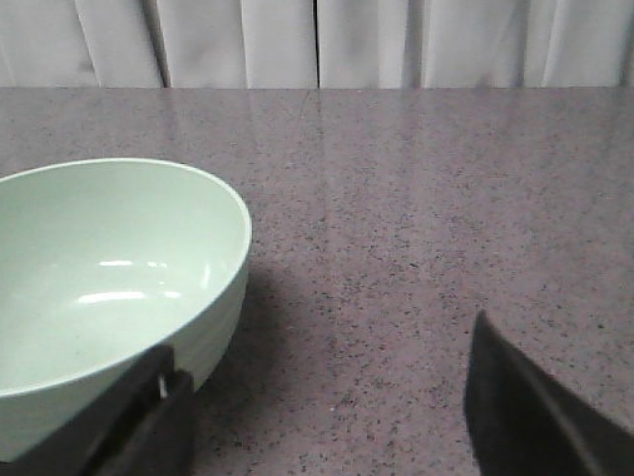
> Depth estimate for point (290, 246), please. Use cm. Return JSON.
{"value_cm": 47.8}
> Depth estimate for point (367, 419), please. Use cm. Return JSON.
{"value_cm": 33.9}
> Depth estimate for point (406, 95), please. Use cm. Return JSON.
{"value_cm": 72.4}
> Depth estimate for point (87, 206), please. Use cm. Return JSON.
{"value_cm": 40.3}
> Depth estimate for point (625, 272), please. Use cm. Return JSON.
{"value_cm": 43.4}
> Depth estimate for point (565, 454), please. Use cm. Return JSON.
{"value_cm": 7.6}
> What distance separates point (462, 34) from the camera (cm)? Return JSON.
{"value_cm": 70.2}
